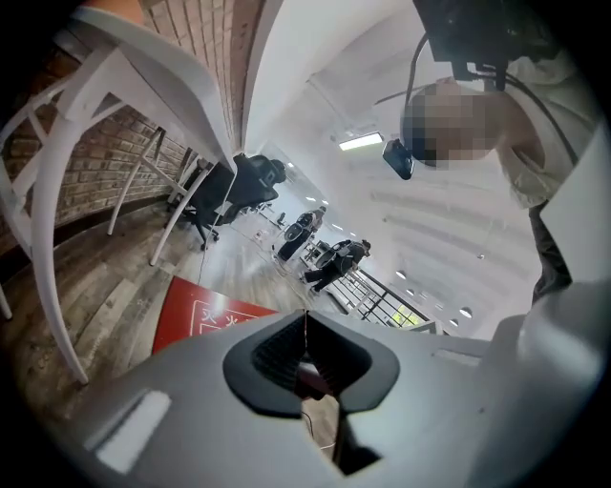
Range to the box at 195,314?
6.3 in.

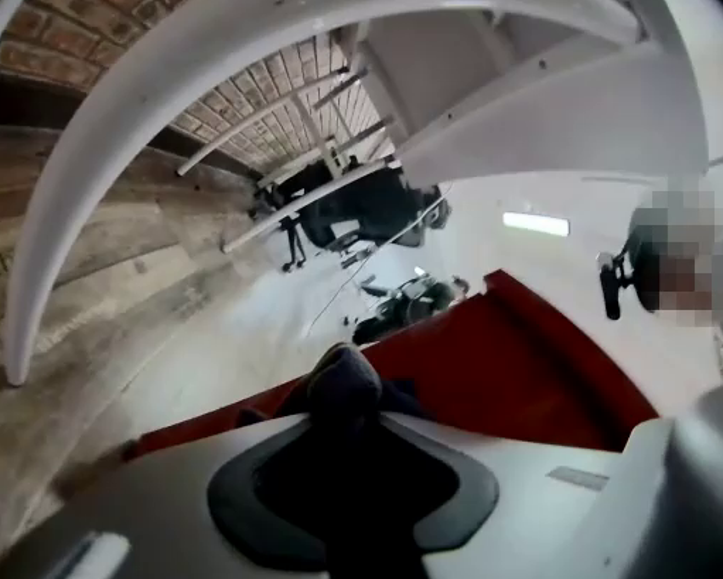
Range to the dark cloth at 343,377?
4.0 in.

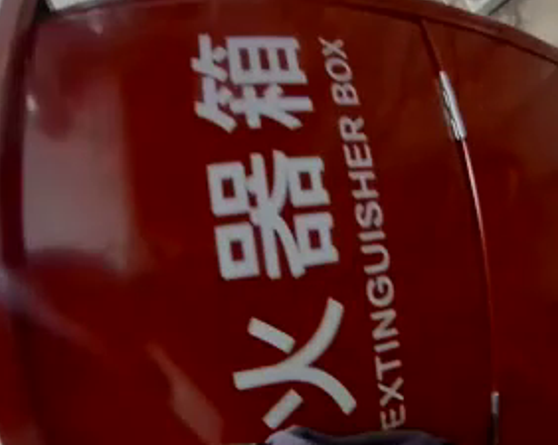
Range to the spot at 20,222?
3.7 in.

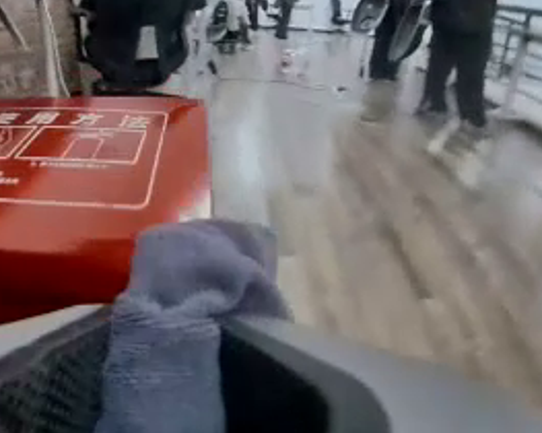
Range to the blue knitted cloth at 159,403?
3.5 in.

